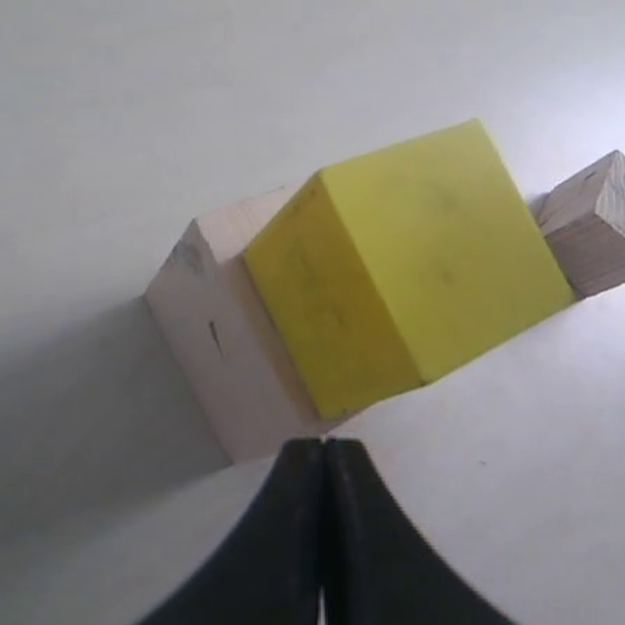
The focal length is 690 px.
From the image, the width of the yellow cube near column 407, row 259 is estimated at 8.1 centimeters.
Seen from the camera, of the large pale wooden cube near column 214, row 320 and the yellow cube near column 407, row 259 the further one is the large pale wooden cube.
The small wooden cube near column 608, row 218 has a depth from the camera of 35.2 centimeters.
